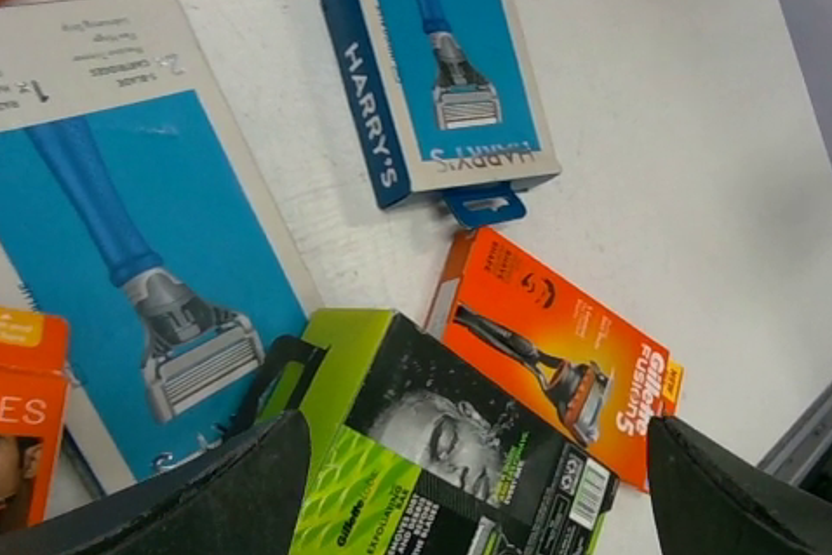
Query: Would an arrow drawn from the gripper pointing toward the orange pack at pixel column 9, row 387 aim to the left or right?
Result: left
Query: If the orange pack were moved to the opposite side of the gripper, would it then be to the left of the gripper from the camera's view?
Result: no
